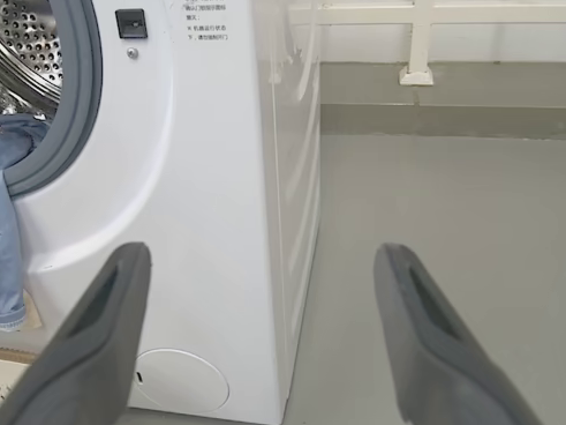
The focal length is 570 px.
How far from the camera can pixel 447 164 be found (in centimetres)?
108.0

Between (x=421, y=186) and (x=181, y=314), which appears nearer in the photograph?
(x=181, y=314)

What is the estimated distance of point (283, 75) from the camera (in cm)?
46.5

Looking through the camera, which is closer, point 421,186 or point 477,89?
point 421,186

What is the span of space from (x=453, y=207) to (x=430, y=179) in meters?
0.090

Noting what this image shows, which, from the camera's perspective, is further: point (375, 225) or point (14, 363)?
point (375, 225)

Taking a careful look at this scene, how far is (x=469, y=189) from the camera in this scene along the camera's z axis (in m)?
1.009

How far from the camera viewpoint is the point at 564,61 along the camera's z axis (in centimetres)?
128.7

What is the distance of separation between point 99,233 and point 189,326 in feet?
0.395

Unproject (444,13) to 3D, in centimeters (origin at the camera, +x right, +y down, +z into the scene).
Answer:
(31.2, -38.7, 110.9)

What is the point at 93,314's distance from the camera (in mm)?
85

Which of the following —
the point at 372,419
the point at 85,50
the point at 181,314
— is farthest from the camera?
the point at 372,419

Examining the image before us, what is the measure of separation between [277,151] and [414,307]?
382 millimetres

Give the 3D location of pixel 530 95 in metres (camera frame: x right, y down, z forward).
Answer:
(0.491, -0.234, 1.161)

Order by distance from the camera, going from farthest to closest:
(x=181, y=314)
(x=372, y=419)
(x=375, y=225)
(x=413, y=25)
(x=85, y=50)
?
(x=413, y=25), (x=375, y=225), (x=372, y=419), (x=181, y=314), (x=85, y=50)

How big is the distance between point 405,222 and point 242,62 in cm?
61.5

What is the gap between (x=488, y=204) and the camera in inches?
38.20

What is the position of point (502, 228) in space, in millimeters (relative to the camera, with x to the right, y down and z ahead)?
(335, 23, 914)

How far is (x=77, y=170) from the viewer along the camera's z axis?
18.75 inches

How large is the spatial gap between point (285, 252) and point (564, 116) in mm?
814

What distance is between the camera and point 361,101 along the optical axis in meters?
1.163

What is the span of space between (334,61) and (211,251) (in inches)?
35.58

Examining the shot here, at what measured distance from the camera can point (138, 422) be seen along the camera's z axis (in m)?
0.644
